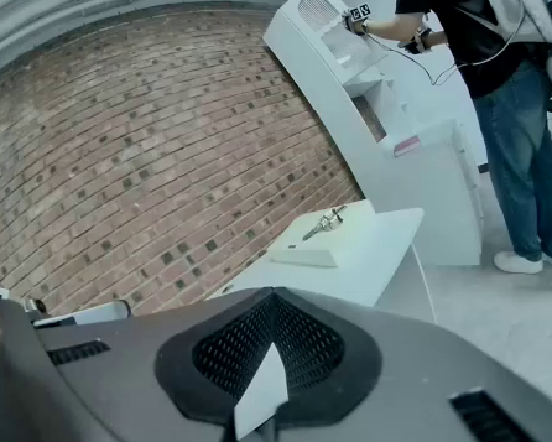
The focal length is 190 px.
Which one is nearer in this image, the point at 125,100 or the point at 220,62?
the point at 125,100

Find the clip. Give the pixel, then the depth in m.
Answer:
(326, 225), 0.537 m

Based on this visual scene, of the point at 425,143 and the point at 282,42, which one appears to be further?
the point at 282,42

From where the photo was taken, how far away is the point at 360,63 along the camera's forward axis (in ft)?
2.523

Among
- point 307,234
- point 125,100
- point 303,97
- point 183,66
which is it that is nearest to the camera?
point 307,234

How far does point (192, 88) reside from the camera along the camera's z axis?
30.70 inches

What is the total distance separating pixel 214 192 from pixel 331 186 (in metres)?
0.705

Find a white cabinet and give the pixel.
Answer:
(363,95)

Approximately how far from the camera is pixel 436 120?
125.4 cm

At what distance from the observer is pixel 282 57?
37.22 inches

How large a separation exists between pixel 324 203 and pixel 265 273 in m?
0.599

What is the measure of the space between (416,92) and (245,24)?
1.616 m

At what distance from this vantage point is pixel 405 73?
1195 millimetres

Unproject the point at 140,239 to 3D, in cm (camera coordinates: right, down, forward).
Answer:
(-54.6, 8.8, 66.6)

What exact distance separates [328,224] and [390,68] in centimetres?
185.0

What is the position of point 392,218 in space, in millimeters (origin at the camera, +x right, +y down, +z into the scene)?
(334, 0, 483)

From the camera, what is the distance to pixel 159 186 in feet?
2.325

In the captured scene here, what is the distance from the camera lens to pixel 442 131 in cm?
73.0

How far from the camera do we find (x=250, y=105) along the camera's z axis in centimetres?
92.5
